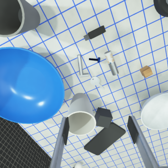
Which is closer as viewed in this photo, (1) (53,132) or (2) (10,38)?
(2) (10,38)

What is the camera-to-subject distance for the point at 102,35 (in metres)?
0.291

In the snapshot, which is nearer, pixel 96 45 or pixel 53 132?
pixel 96 45

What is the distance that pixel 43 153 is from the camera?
0.864 m

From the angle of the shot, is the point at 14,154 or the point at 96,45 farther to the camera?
the point at 14,154

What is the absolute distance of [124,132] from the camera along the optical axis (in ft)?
1.378

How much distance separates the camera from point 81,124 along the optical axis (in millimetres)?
315

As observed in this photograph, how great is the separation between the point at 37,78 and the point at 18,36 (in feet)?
0.364

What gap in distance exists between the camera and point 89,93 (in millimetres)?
360

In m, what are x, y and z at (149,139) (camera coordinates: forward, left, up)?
(0.453, -0.256, -0.218)

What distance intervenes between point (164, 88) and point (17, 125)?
81.2 centimetres

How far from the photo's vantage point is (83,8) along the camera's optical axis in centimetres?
26.7

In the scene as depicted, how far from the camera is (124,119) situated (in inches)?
16.00

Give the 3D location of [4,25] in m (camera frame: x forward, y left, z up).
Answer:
(0.221, 0.143, 0.107)

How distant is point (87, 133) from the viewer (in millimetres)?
289

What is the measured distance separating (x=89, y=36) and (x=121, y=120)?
29.6 centimetres

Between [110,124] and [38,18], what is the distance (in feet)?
1.206
